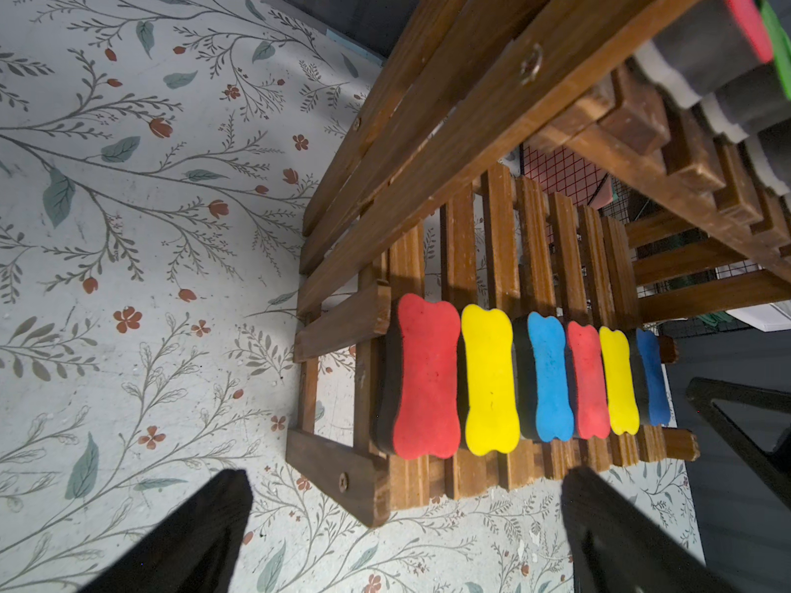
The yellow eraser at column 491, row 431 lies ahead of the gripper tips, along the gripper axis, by 0.058 metres.
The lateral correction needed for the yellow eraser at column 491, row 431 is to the right.
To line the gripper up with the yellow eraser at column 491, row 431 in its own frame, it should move 0.046 metres right and 0.043 metres down.
